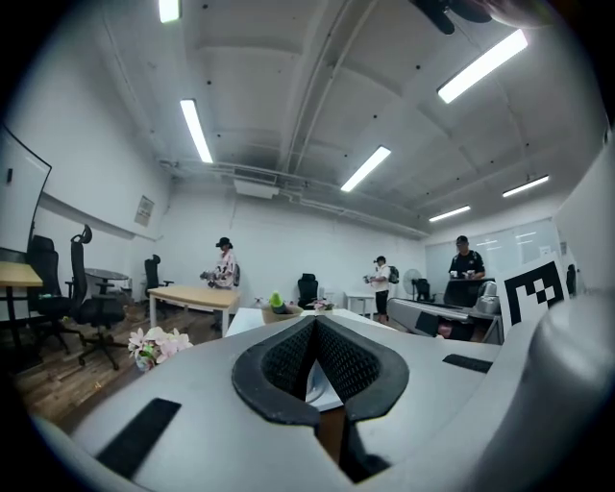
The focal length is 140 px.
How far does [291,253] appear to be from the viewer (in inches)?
143.88

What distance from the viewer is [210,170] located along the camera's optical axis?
270.5cm

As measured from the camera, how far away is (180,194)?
2.995 meters

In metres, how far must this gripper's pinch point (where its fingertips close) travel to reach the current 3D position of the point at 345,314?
0.538

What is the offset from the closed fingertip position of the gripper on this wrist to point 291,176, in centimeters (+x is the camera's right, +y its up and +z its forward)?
(-38.9, 144.8, 262.0)

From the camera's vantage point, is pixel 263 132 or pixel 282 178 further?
pixel 282 178

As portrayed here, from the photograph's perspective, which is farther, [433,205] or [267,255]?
[433,205]

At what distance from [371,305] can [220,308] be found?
3.330 m

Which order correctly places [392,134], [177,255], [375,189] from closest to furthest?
[392,134] < [177,255] < [375,189]

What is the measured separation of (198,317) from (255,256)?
1.898 metres

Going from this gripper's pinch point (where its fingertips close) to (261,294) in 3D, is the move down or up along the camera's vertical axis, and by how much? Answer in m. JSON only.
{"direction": "down", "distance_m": 1.117}

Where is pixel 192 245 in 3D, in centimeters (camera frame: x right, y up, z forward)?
(-287.4, 0.9, 297.4)

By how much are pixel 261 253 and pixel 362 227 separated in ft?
10.107

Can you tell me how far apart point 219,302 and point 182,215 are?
3.112 metres

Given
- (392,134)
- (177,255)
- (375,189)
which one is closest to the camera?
(392,134)

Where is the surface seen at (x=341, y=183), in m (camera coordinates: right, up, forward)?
(0.890, 1.817, 3.954)

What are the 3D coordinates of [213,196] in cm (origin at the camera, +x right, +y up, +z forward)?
(-252.8, 129.1, 327.9)

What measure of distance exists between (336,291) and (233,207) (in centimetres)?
351.7

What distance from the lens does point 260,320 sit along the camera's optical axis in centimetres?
40.0

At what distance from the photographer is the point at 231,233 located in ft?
10.829

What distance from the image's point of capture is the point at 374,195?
4.380 meters

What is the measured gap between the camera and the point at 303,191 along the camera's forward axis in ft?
11.180

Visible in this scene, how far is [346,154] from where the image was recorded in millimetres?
2870

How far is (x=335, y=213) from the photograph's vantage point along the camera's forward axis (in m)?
4.199

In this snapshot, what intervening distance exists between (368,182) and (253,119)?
10.577 feet

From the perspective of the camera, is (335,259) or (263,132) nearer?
(263,132)

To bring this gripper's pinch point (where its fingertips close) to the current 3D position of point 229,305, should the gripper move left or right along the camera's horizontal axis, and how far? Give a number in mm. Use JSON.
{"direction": "left", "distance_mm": 880}
